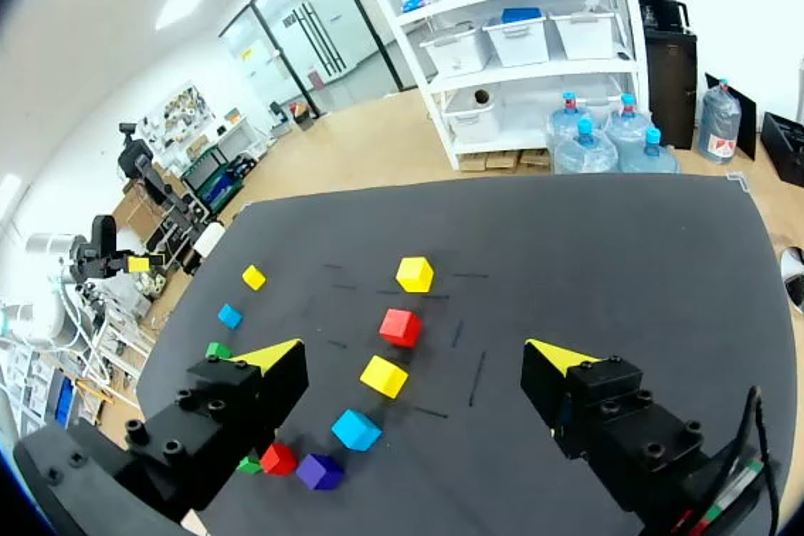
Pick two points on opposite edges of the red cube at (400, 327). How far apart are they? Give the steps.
Real size ≈ 3.9 cm
Edge pixels: (383, 320), (417, 334)
Apparent size = √((417 − 383)² + (334 − 320)²) = 37 px
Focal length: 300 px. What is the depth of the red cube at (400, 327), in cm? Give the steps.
Distance from the camera = focal length × real size ÷ apparent size = 300 × 3.9 ÷ 37 = 31.6 cm
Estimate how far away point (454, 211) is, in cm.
43.2
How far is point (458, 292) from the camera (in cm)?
33.7
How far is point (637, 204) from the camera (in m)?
0.31
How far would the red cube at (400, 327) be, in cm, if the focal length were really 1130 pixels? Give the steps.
Distance from the camera = focal length × real size ÷ apparent size = 1130 × 3.9 ÷ 37 = 119.1 cm
